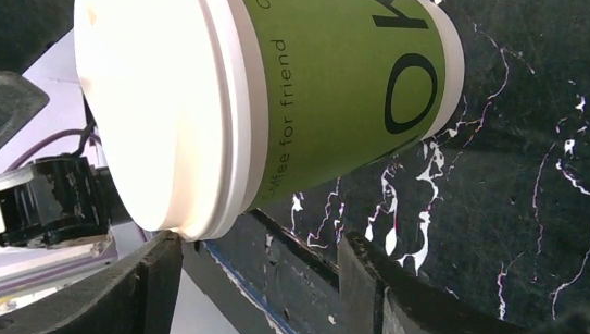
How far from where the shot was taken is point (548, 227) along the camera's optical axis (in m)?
0.164

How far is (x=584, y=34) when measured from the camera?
0.144m

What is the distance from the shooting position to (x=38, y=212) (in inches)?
16.03

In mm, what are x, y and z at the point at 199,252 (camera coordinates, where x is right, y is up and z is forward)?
(-93, -83, 452)

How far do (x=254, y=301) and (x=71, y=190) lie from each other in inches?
7.83

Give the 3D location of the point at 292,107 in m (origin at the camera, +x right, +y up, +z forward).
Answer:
(-0.001, 0.015, 0.121)

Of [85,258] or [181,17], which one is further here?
[85,258]

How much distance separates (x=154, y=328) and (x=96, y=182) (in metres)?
0.380

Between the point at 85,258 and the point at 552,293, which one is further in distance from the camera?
the point at 85,258

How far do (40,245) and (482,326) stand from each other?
17.64 inches

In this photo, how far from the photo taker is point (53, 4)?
183 mm

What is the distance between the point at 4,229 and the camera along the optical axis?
404 mm

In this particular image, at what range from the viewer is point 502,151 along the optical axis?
0.569 ft

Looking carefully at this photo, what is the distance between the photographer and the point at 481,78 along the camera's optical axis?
0.175 metres

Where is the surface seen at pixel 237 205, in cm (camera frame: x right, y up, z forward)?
(-1.5, -1.0, 12.1)

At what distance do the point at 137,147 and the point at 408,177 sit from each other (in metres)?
0.125

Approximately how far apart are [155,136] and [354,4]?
0.236 feet

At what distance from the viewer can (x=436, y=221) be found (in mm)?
204

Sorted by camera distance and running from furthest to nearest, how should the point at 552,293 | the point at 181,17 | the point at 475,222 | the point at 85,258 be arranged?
the point at 85,258
the point at 475,222
the point at 552,293
the point at 181,17

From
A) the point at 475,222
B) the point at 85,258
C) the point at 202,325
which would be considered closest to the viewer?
the point at 475,222

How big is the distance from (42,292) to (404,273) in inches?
31.59

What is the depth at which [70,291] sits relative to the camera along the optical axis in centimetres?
9.3

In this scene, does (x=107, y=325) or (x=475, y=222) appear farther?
(x=475, y=222)
